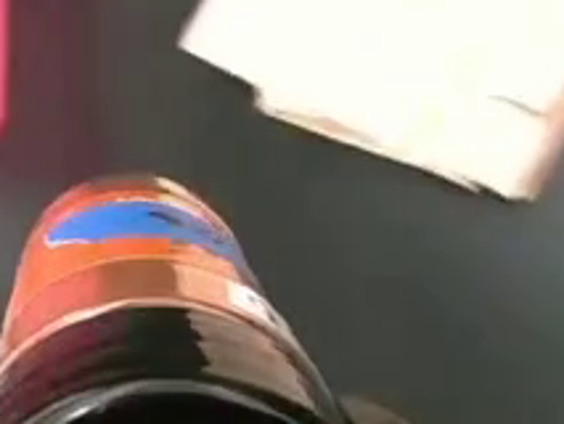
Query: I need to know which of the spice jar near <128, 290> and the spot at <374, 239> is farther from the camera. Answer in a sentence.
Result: Of the spice jar near <128, 290> and the spot at <374, 239>, the more remote from the camera is the spot at <374, 239>.
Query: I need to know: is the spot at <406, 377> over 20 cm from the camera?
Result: Yes.
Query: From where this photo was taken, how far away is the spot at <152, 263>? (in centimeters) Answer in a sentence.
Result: The spot at <152, 263> lies at roughly 10.5 cm from the camera.
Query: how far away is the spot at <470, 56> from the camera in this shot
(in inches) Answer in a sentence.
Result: The spot at <470, 56> lies at roughly 12.4 in from the camera.
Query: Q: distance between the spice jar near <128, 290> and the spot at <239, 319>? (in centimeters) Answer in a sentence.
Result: The straight-line distance between the spice jar near <128, 290> and the spot at <239, 319> is 1.3 cm.
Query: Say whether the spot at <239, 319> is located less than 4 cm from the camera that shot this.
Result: No.
